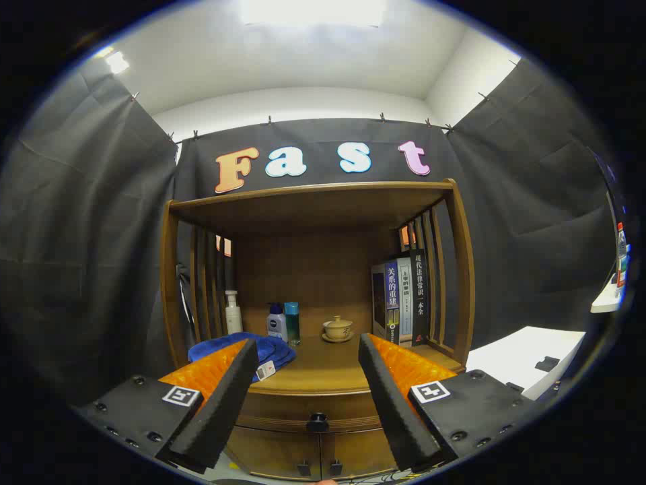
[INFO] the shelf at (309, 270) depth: 70.4 centimeters
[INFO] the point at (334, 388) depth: 31.6 centimeters
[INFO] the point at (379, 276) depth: 56.5 centimeters
